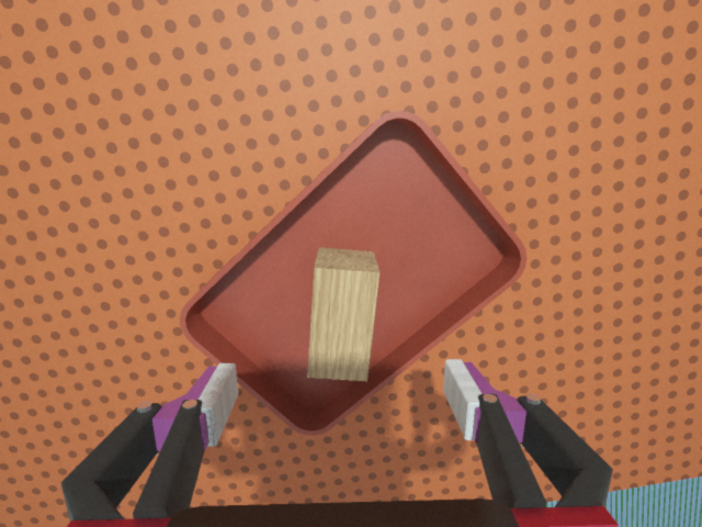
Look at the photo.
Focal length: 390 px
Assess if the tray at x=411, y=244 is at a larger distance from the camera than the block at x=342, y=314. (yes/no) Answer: Yes.
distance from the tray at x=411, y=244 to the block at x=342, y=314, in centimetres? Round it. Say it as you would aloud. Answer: Seven centimetres.
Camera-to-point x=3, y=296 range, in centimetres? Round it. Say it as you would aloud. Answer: Twenty-four centimetres.
